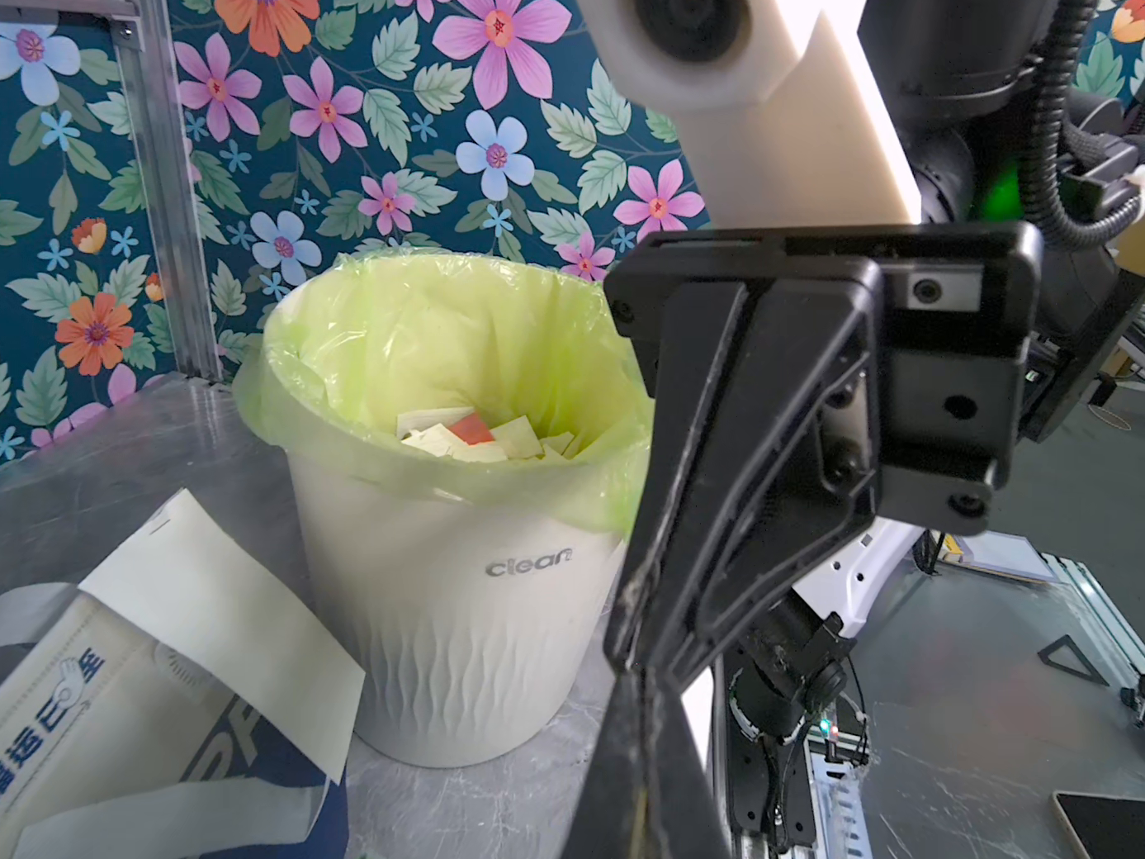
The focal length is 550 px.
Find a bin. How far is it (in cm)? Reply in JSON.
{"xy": [463, 559], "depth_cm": 29.9}
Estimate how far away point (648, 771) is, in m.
0.071
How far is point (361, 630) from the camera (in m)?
0.351
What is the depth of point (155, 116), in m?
0.607
